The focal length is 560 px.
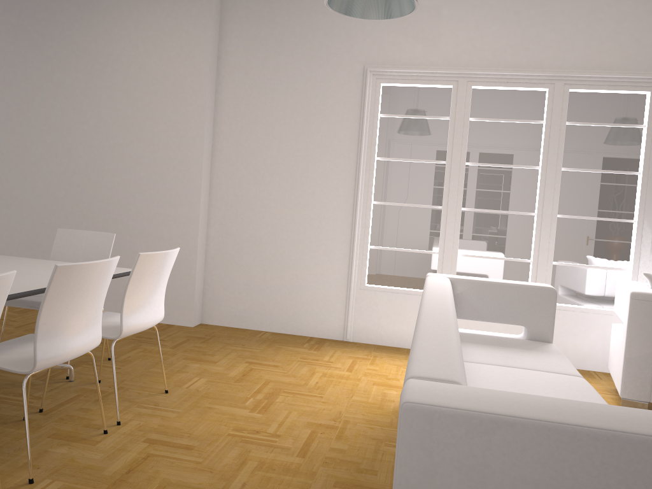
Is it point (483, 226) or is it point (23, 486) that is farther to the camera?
point (483, 226)

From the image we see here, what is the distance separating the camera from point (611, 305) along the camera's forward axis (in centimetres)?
482

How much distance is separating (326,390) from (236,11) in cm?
360

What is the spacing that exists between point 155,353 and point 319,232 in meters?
1.79

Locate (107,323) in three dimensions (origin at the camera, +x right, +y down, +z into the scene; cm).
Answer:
(-127, 53, 329)

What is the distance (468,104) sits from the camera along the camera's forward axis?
4948 mm

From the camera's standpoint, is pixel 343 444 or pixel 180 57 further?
pixel 180 57

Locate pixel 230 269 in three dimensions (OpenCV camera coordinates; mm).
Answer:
(-916, 356, 5435)

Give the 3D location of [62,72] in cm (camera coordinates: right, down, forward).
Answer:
(-258, -156, 552)

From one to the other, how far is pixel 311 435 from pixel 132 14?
14.0 feet

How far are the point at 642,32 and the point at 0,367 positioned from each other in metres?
5.09

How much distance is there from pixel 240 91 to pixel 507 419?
4668 millimetres

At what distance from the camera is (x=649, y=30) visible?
4637mm

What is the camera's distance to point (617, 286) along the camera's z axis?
4.28m

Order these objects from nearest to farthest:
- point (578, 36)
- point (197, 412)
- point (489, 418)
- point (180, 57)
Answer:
point (489, 418)
point (197, 412)
point (578, 36)
point (180, 57)

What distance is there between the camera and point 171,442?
286cm

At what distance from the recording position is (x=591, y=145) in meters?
4.80

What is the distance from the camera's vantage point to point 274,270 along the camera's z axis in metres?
5.35

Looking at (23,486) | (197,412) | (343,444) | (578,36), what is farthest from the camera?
(578,36)

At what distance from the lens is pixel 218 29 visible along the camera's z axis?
17.6 feet

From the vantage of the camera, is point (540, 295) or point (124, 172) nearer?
point (540, 295)

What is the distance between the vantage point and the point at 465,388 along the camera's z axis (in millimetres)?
1329

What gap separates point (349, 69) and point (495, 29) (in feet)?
4.26
